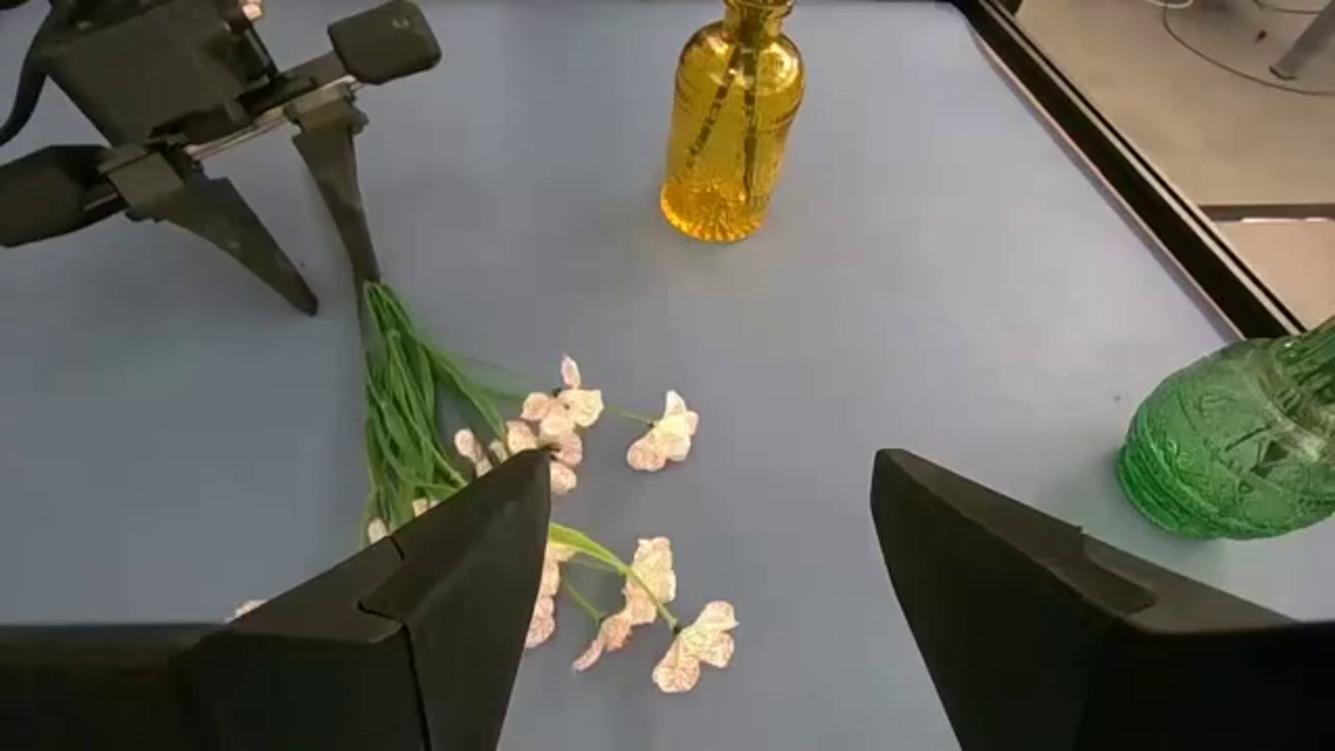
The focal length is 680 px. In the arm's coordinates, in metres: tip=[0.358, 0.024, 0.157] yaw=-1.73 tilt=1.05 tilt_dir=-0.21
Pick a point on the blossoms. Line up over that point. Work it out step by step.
Blossoms: at (666, 434)
Where the gripper would land: (656, 716)
Gap right in the picture ≈ 0.003 m
Gap up in the picture ≈ 0.110 m
Picture right, in the arm's axes = (cos(yaw), sin(yaw)) = (cos(-1.73), sin(-1.73)) = (-0.159, -0.987)
Picture up, in the arm's axes = (-sin(yaw), cos(yaw)) = (0.987, -0.159)
Move = gap right × picture right + gap up × picture up = 0.003 × (-0.159, -0.987) + 0.110 × (0.987, -0.159) = (0.108, -0.020) m
New position = tip + move = (0.358, 0.024) + (0.108, -0.020) = (0.466, 0.004) m
Distance to move = √(0.108² + (-0.020)²) = 0.110 m
Lined up before moving (within 0.02 m)? 0.110 ≥ 0.02, so no
